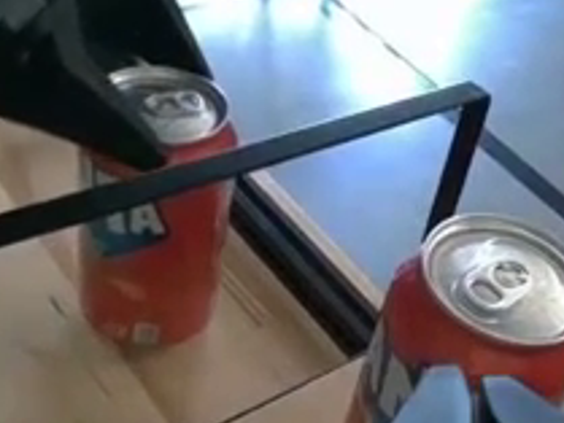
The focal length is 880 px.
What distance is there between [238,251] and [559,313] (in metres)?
0.27

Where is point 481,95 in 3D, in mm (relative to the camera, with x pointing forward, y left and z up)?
(311, -72, 42)

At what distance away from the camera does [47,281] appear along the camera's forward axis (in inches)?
18.02

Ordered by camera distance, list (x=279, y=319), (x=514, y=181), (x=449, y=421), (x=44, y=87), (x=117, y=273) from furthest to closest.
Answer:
(x=514, y=181) → (x=279, y=319) → (x=117, y=273) → (x=44, y=87) → (x=449, y=421)

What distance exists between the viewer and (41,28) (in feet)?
1.01

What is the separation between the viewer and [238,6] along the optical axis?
2.54m

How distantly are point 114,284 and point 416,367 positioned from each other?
0.606 feet

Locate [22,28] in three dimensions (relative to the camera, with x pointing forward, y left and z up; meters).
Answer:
(0.304, 0.083, 0.059)

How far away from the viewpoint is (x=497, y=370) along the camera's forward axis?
240 mm

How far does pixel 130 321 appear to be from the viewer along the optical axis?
413 mm

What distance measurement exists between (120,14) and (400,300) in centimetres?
20.4

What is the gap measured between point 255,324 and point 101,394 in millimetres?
85

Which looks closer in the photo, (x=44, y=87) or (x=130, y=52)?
(x=44, y=87)

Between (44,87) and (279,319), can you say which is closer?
(44,87)

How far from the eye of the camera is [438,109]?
305 mm

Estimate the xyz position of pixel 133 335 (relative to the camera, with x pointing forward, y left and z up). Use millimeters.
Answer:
(420, 67, -58)

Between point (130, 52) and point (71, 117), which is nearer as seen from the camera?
point (71, 117)

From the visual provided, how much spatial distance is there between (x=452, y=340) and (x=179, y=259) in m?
0.18

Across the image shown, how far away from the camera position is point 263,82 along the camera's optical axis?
2.27m

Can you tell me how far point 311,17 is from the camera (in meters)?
2.57

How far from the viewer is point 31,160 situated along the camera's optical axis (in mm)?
525

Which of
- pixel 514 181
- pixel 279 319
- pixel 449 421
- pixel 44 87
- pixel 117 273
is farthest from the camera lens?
pixel 514 181

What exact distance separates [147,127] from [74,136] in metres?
0.03
